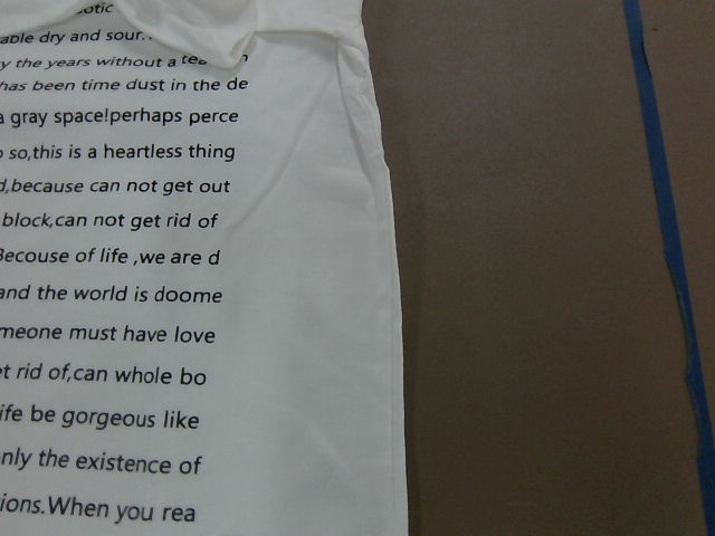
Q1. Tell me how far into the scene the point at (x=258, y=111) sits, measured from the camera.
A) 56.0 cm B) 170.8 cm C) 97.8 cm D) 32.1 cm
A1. D

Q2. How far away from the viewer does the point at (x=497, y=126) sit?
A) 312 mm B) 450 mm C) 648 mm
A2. A

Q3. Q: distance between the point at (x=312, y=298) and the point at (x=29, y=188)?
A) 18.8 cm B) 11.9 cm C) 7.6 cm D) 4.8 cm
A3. A

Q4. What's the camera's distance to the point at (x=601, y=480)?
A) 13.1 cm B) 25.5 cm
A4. B

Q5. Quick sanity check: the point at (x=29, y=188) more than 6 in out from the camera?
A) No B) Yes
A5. B

